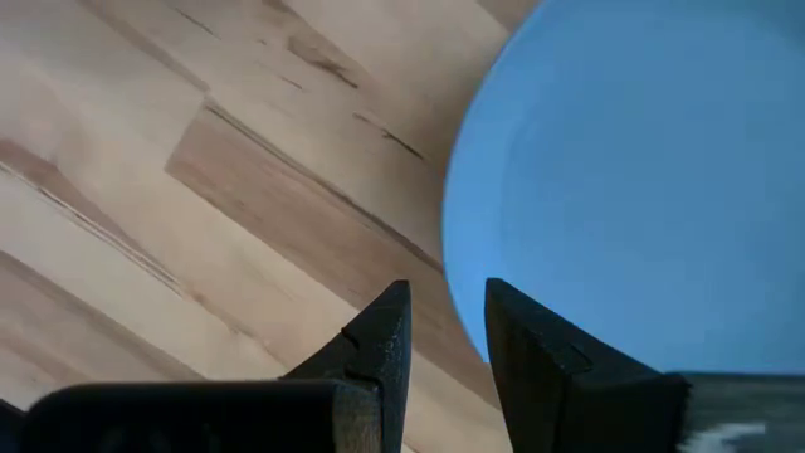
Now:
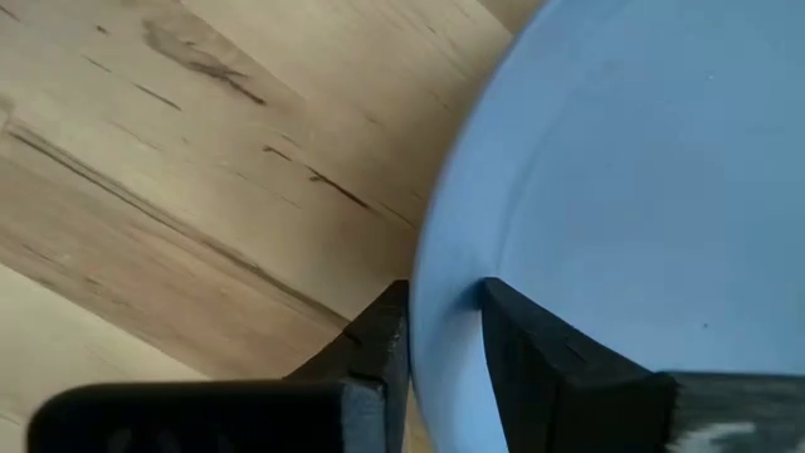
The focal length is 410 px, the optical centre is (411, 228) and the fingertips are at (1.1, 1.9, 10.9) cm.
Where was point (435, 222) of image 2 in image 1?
[452, 177]
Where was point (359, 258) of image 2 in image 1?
[413, 192]
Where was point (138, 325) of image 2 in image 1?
[266, 234]
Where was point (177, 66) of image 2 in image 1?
[305, 63]
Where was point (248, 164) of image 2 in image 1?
[345, 126]
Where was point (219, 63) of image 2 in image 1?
[331, 62]
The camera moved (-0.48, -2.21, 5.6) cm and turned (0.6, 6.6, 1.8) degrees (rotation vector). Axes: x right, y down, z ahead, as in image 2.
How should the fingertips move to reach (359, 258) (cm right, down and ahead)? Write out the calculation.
Same point in image 1: (413, 192)
Lens distortion: small
Without the rotation = (413, 192) rotated by (-0.6, -6.6, -1.8) degrees = (365, 197)
Parallax in y = 197 - 258 = -61 px
Pixels from centre = 197 - 228 = -31 px
Depth = (focal length * move down - pixels from centre * move ahead) / parallax = (410 * (-2.21) - (-31) * 5.6) / (-61) = (-906.1 - (-173.6)) / (-61) = -732.5 / (-61) = 12.0 cm
Right of the camera = (x - centre x) * depth / focal length = (359 - 411) * 12.0 / 410 = -1.5 cm
Down from the camera = (y - centre y) * depth / focal length = (258 - 228) * 12.0 / 410 = 0.9 cm
Offset = (right, down, depth) - fingertips = (-1.5, 0.9, 12.0) - (1.1, 1.9, 10.9) = (-2.6, -1.0, 1.1) cm
Would closing now pinch that exact spot? maybe
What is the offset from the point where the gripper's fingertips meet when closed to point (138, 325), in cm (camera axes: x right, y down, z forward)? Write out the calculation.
Same point in image 1: (266, 234)
Lens distortion: small
Without the rotation = (266, 234) rotated by (-0.6, -6.6, -1.8) degrees = (211, 244)
Parallax in y = 244 - 325 = -81 px
Pixels from centre = 244 - 228 = 16 px
Depth = (focal length * move down - pixels from centre * move ahead) / parallax = (410 * (-2.21) - 16 * 5.6) / (-81) = (-906.1 - 89.6) / (-81) = -995.7 / (-81) = 12.3 cm
Right of the camera = (x - centre x) * depth / focal length = (138 - 411) * 12.3 / 410 = -8.2 cm
Down from the camera = (y - centre y) * depth / focal length = (325 - 228) * 12.3 / 410 = 2.9 cm
Offset = (right, down, depth) - fingertips = (-8.2, 2.9, 12.3) - (1.1, 1.9, 10.9) = (-9.3, 1.0, 1.4) cm
Would closing now pinch that exact spot? no
